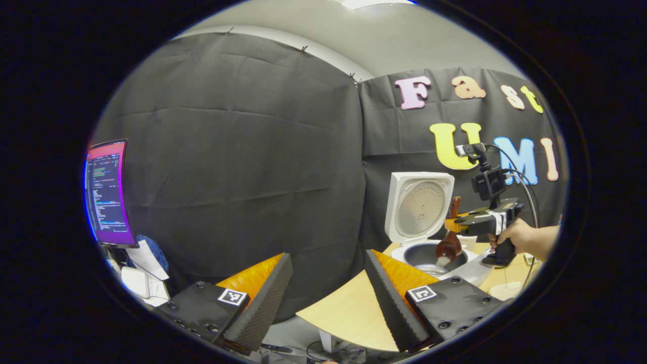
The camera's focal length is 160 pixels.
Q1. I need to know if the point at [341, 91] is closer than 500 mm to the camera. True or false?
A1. false

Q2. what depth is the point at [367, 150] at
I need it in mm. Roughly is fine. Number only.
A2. 1199

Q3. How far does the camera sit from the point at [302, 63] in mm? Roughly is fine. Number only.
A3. 840

